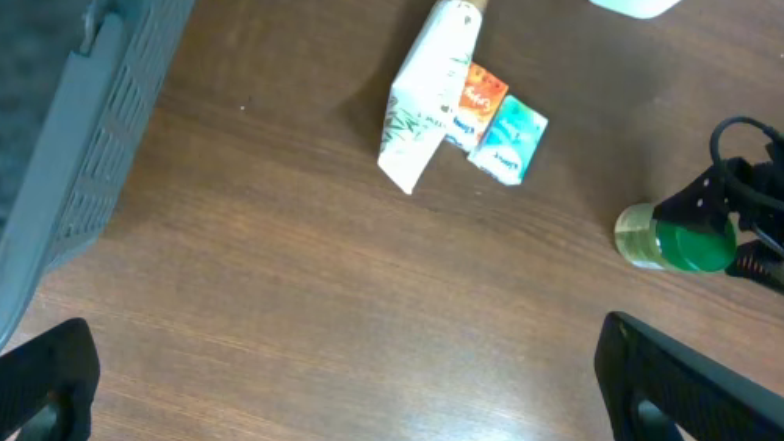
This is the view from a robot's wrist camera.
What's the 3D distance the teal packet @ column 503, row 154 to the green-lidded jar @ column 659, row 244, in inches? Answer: About 6.4 inches.
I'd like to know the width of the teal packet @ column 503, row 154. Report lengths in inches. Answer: It's about 2.0 inches across.
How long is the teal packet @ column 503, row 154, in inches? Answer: 3.0 inches, roughly.
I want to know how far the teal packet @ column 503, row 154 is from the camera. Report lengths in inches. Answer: The camera is 19.2 inches from the teal packet @ column 503, row 154.
